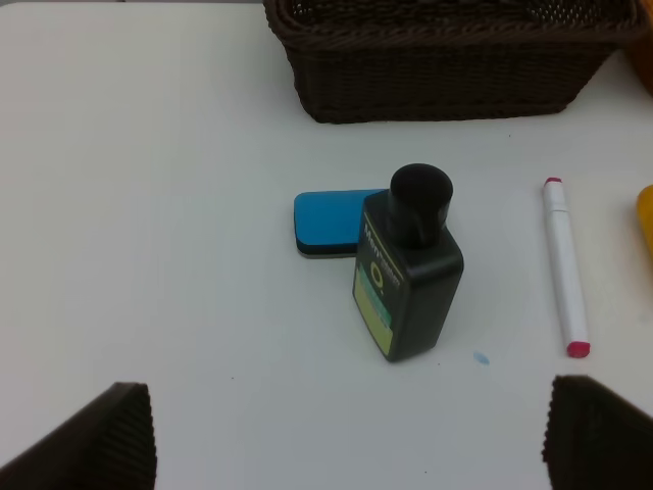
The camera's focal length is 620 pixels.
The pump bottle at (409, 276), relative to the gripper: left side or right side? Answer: Right
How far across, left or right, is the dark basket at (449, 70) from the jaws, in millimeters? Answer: Right 89 millimeters
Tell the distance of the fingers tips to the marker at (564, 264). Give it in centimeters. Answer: Approximately 35.2 centimeters
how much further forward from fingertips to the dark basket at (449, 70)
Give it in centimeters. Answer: Approximately 39.0 centimeters
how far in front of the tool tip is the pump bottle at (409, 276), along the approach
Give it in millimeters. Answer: Approximately 189 millimeters
